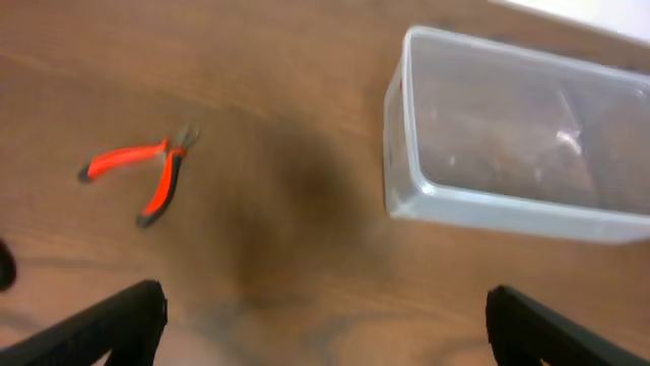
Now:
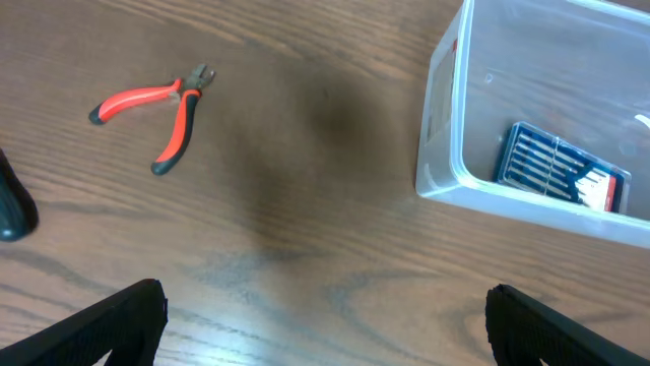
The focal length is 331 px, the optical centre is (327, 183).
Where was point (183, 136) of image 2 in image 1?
[167, 191]
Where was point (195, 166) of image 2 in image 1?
[178, 219]
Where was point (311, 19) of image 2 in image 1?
[286, 88]
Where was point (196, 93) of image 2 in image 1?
[181, 151]
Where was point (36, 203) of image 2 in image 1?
[15, 258]
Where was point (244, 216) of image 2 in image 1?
[224, 265]
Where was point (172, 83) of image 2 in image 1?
[159, 143]
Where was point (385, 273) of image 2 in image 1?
[362, 316]
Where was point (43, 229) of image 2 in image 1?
[20, 285]
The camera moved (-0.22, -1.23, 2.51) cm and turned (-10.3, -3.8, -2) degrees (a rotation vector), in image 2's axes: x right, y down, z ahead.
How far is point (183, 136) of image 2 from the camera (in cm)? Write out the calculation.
Same point in image 1: (167, 191)
Lens distortion: small
Corrected for the turn = (167, 191) rotated by (10.3, 3.8, 2) degrees = (192, 127)
Shift in x = 192 − 183 = 9 px, too small to triangulate
Estimated depth ≈ 28.7 cm
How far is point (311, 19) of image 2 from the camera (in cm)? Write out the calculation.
Same point in image 1: (286, 88)
Lens distortion: small
Corrected for the turn = (286, 88) rotated by (10.3, 3.8, 2) degrees = (311, 19)
Shift in x = 311 − 311 = 0 px, too small to triangulate
Estimated depth ≈ 34.2 cm
